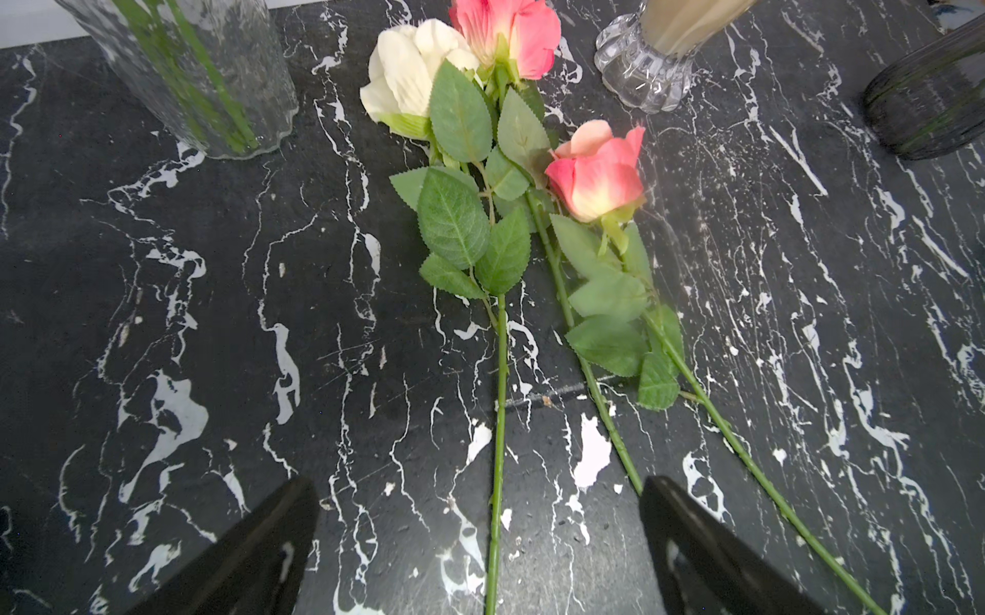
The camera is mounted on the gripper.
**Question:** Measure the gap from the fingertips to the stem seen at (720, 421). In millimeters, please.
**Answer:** about 218mm

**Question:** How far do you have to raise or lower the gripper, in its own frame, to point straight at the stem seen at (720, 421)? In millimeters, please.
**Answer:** down by 88mm

